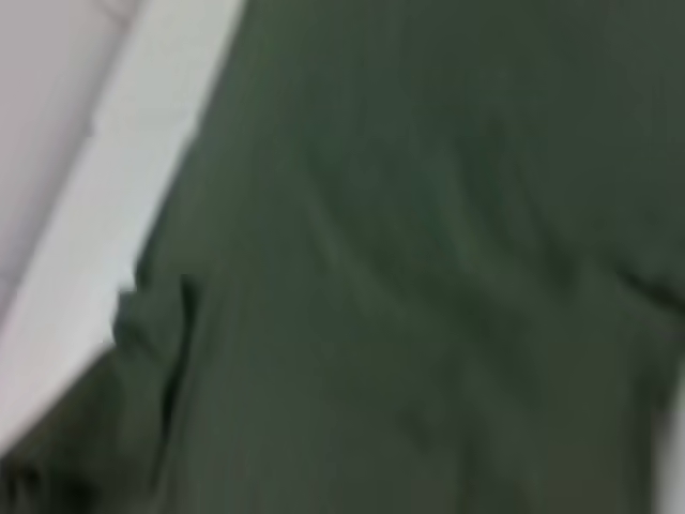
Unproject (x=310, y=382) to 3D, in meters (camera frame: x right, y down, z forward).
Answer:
(-0.025, 0.081, 0.422)

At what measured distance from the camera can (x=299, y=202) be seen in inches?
19.90

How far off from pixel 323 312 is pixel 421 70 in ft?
0.630

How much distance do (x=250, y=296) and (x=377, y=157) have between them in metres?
0.142

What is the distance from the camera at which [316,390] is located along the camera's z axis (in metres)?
0.417

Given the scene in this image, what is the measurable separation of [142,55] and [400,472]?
692 millimetres

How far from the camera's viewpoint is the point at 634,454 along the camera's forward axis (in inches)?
11.11

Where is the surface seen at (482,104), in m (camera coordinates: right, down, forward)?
(0.086, -0.100, 0.423)

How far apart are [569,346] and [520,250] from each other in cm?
6.4

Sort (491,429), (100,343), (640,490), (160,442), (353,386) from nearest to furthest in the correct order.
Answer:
(640,490)
(491,429)
(353,386)
(160,442)
(100,343)

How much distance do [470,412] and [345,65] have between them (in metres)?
0.323

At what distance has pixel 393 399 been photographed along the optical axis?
14.80 inches

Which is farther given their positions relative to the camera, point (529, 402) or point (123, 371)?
point (123, 371)

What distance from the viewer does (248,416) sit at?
44.8cm

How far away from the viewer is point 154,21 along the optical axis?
2.862 feet

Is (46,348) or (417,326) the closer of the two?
(417,326)

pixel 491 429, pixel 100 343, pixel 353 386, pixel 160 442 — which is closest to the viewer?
pixel 491 429

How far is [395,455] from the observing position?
0.362m

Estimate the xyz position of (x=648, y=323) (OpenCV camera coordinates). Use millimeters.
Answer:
(136, 30, 298)

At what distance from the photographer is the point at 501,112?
40.9 cm

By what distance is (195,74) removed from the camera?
0.725 meters

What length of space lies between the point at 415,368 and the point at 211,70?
0.465 meters

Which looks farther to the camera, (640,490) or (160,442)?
(160,442)
